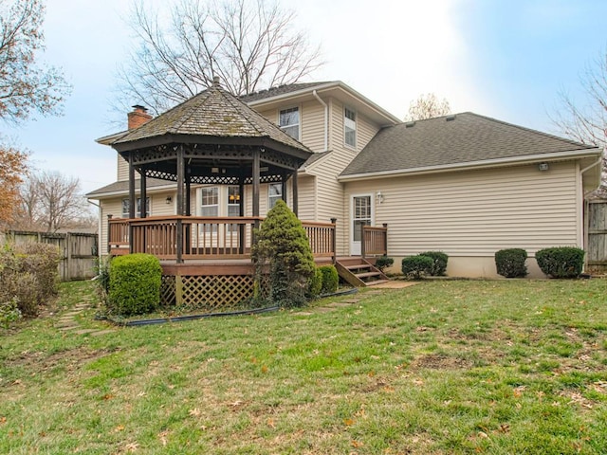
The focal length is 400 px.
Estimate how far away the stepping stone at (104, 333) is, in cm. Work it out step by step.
Edges: (90, 335), (115, 329)
Real span ≈ 36.9 cm
Span in pixels = √((115 − 90)² + (335 − 329)²) = 26 px
Depth = focal length × real span ÷ span in pixels = 400 × 36.9 ÷ 26 = 567.7 cm
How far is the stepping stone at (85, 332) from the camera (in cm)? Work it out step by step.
Edges: (76, 332), (95, 330)
Real span ≈ 28.8 cm
Span in pixels = √((95 − 76)² + (332 − 330)²) = 19 px
Depth = focal length × real span ÷ span in pixels = 400 × 28.8 ÷ 19 = 606.3 cm
